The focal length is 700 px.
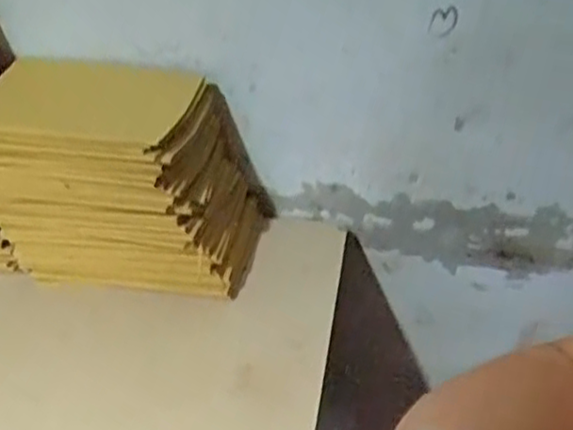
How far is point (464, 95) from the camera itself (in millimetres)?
677

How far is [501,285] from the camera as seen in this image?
2.509ft

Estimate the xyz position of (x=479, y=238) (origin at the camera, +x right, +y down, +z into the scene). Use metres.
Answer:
(0.204, 0.024, 0.738)

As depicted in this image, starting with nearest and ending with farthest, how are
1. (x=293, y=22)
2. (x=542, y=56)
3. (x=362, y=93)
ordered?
(x=542, y=56), (x=293, y=22), (x=362, y=93)

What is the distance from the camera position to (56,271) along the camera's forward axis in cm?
65.4

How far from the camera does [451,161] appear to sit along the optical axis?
73.7 cm

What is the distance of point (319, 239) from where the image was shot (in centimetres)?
73.6

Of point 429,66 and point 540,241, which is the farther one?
point 540,241

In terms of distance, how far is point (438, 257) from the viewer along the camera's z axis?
0.754 m

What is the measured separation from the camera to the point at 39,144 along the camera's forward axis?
1.871 ft

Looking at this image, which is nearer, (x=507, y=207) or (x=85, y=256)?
(x=85, y=256)

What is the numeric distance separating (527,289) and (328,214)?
23.4 cm

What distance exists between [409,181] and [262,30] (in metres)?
0.216

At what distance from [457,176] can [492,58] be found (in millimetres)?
189

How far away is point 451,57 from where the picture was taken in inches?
25.36

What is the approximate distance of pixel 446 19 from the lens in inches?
23.84

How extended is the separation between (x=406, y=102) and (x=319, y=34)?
0.126 metres

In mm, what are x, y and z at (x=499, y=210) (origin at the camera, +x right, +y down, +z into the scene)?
(218, -4, 713)

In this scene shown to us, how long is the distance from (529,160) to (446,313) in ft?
0.650

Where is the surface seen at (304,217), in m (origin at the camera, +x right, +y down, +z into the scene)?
(0.019, 0.002, 0.738)

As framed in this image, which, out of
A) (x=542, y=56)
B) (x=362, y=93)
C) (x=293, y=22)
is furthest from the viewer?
(x=362, y=93)

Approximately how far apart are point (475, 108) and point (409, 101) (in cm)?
7.0

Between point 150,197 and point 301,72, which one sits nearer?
point 150,197
